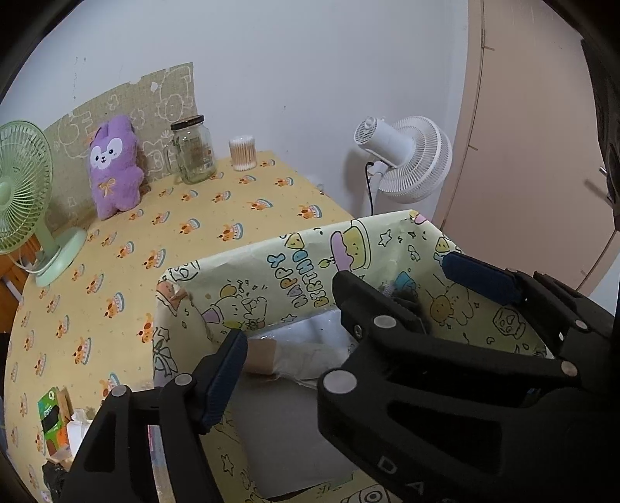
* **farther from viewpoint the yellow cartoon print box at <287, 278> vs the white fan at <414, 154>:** white fan
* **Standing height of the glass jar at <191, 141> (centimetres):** 13.2
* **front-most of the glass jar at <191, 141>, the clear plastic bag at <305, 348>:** clear plastic bag
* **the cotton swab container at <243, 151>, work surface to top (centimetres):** 7.1
